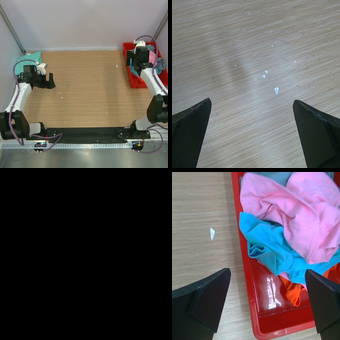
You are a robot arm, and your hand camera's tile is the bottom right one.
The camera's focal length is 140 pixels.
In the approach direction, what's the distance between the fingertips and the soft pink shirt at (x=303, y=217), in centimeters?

11.9 cm

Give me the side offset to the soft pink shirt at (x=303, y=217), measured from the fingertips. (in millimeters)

right: 62 mm

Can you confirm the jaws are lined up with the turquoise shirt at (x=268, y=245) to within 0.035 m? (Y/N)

N

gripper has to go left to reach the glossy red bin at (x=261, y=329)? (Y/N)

Y

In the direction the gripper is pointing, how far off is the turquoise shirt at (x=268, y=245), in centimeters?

9.8 cm

